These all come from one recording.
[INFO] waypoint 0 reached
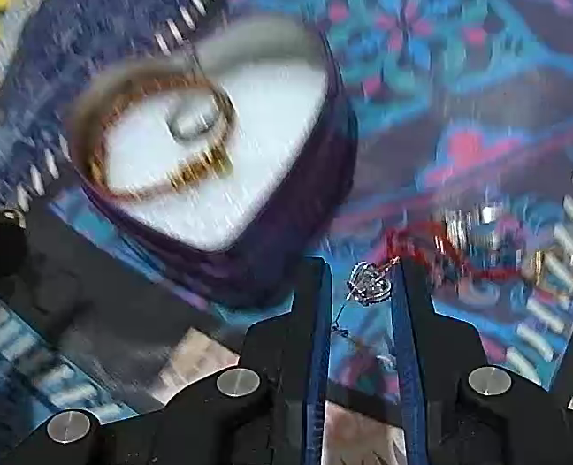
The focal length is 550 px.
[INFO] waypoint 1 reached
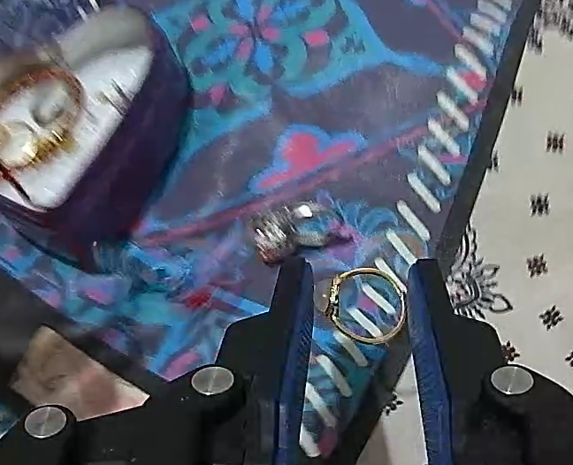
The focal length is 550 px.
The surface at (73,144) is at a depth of 19.2 cm.
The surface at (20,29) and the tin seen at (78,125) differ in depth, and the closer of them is the tin seen at (78,125).
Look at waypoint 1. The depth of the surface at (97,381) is 17.2 cm.
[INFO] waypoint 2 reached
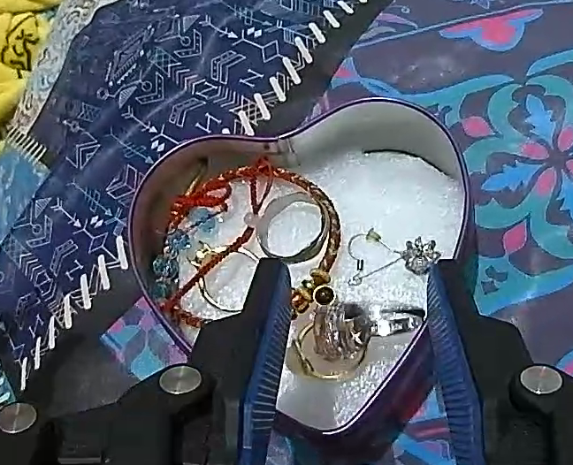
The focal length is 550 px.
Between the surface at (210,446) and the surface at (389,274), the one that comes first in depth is the surface at (210,446).
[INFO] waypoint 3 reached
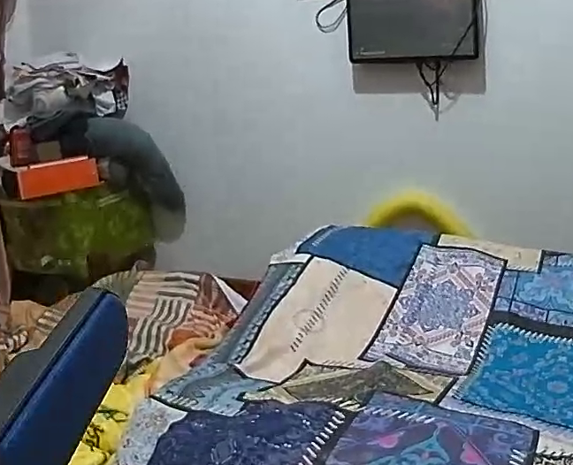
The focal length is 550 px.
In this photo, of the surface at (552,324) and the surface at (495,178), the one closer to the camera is the surface at (552,324).
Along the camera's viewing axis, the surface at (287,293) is 94.6 cm out.
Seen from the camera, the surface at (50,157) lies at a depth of 171.4 cm.
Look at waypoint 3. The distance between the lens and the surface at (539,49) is 141.9 cm.
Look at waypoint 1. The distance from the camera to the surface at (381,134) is 18.6 cm.
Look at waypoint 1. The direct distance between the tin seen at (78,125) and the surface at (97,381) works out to 9.5 cm.
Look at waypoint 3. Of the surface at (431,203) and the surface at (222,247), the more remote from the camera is the surface at (222,247).
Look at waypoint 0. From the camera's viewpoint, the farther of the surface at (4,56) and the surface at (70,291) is the surface at (4,56).
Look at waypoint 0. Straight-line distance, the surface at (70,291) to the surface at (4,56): 29.3 cm.
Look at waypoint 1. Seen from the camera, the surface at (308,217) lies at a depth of 18.7 cm.
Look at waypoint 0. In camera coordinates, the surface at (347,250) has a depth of 18.2 cm.
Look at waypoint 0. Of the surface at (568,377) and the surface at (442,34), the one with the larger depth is the surface at (442,34).
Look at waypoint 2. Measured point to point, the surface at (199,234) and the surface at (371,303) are 5.8 cm apart.
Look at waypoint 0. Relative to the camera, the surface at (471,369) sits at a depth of 8.8 cm.
